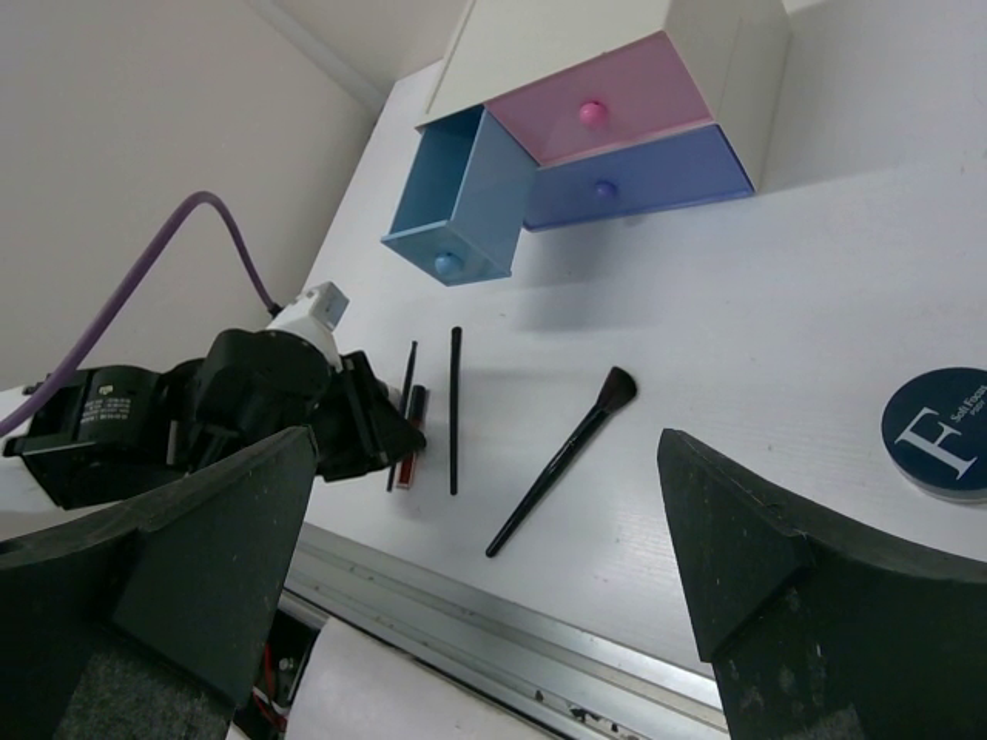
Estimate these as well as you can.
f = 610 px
Query: Work out how far left or right the red tube located at (x=407, y=474) is from the claw.
A) left: 88 mm B) right: 88 mm
Result: A) left: 88 mm
Query: Relative to the hand, does the flared brush located at (x=559, y=467) fall on the left or right?
A) right B) left
Result: A) right
Query: Operator question: is the round compact located at (x=941, y=433) on the right of the gripper?
A) Yes B) No
Result: A) Yes
Query: How far must you still advance to be level with the red tube located at (x=407, y=474)?
A) 712 mm B) 1328 mm C) 204 mm D) 381 mm
Result: C) 204 mm
Query: What depth does the camera see the flared brush located at (x=559, y=467) at?
A) 455 mm B) 294 mm
Result: A) 455 mm
